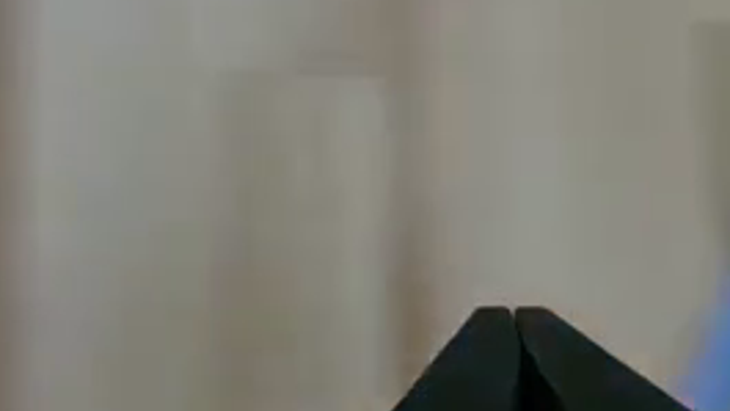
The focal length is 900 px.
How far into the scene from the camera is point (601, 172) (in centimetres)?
23.8

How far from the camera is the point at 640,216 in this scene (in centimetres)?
23.9

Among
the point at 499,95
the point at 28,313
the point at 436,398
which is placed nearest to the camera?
the point at 436,398

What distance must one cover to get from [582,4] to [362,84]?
6.6 cm

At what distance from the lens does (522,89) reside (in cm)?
23.5

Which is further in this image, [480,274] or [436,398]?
[480,274]

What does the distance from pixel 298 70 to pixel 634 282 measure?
4.16 inches

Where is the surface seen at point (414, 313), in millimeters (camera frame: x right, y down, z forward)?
(13, 27, 226)

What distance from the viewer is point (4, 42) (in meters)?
0.213

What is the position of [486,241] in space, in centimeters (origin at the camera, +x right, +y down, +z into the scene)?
(3.2, 0.9, 23.1)

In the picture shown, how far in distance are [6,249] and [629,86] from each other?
0.163 m

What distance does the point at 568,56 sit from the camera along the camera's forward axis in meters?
0.238

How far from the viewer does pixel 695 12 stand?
0.246m

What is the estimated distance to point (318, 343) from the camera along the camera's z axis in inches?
8.73

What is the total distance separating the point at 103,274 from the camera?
214 millimetres

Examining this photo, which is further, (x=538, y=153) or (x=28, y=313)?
(x=538, y=153)

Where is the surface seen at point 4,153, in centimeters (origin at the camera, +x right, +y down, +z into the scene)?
(-8.3, -1.2, 21.2)

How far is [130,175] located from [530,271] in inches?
4.06

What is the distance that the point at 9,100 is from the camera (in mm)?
213

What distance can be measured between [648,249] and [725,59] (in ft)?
0.197

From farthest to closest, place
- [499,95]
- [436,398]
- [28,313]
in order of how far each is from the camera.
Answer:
1. [499,95]
2. [28,313]
3. [436,398]

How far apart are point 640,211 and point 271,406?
11.0 cm

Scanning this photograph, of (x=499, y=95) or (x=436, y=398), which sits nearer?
(x=436, y=398)
